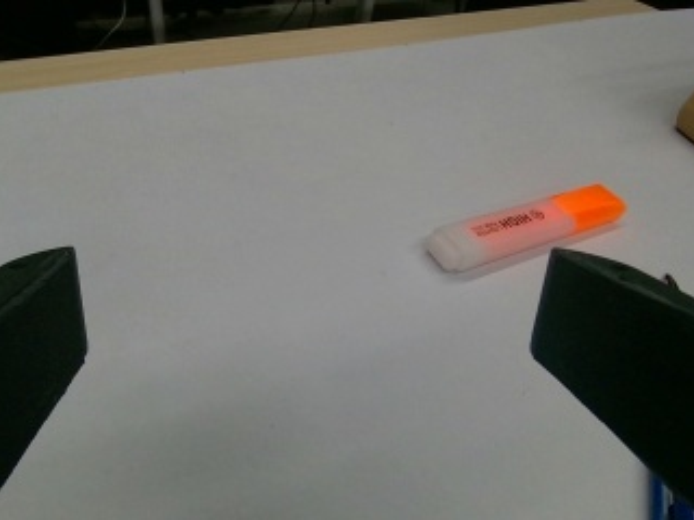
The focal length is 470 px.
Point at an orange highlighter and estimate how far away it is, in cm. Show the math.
Pixel: (530, 226)
Opposite edges: (519, 206), (532, 250)
Size in pixels = sqrt((532 - 519)^2 + (250 - 206)^2) = 46 px
Actual size ≈ 2.4 cm
Depth = focal length * actual size / size in pixels = 470 * 2.4 / 46 = 24.5 cm
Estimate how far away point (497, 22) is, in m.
0.51
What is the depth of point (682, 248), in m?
0.26
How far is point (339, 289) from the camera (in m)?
0.22
